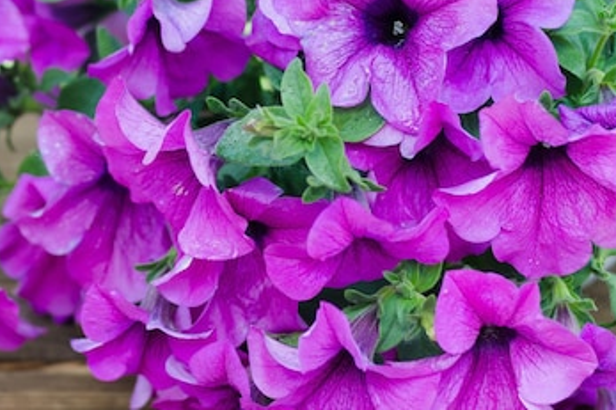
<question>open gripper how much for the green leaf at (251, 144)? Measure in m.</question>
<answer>Approximately 0.017 m</answer>
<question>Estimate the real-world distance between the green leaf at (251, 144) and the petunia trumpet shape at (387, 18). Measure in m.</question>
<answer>Approximately 0.053 m</answer>
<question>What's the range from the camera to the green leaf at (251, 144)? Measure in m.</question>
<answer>Approximately 0.570 m</answer>
